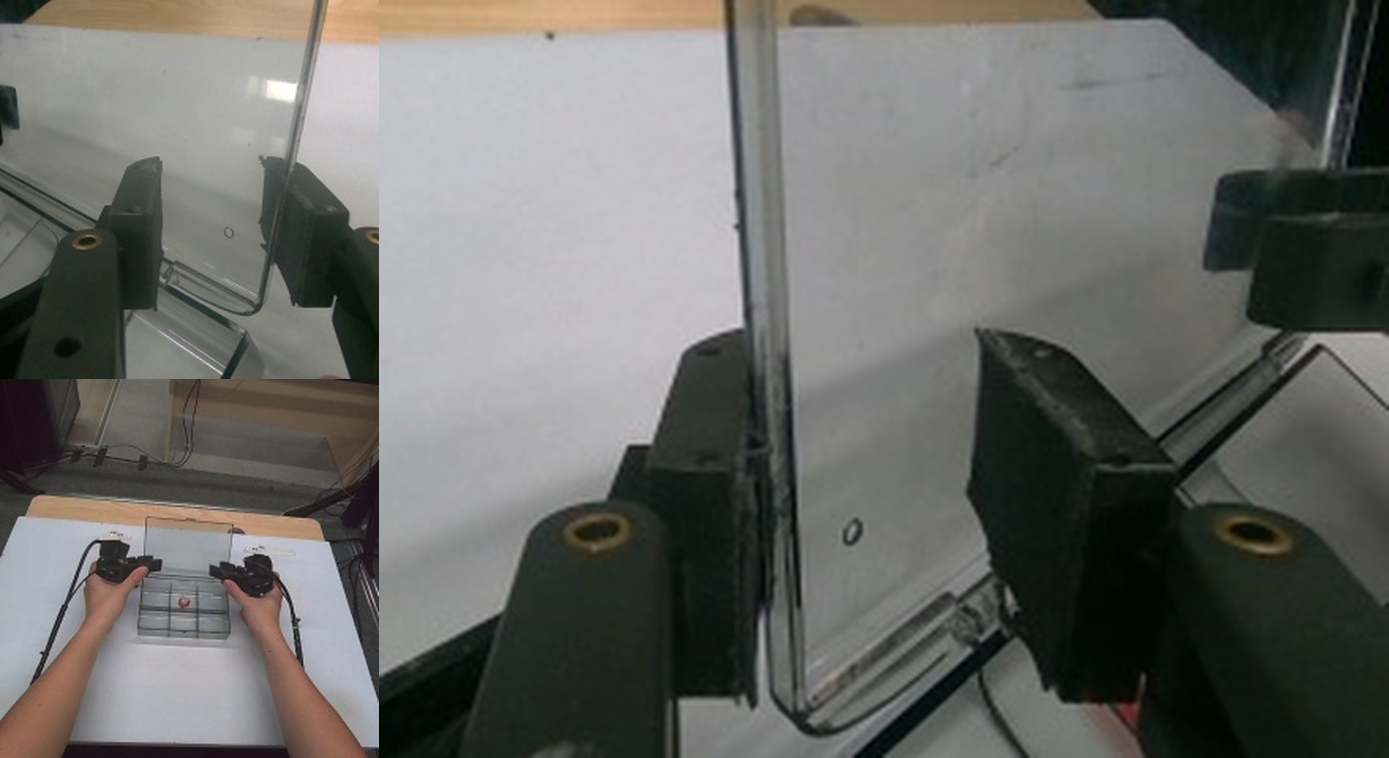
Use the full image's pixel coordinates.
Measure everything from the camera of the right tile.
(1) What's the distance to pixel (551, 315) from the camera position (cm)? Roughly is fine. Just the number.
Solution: 16
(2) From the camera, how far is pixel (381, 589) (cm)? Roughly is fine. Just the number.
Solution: 12
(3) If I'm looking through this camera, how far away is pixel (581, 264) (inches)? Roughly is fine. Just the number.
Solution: 7
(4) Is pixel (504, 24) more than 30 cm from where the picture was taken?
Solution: no
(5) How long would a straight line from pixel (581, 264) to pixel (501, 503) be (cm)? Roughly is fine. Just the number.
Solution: 6
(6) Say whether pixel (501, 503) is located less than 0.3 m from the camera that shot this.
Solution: yes
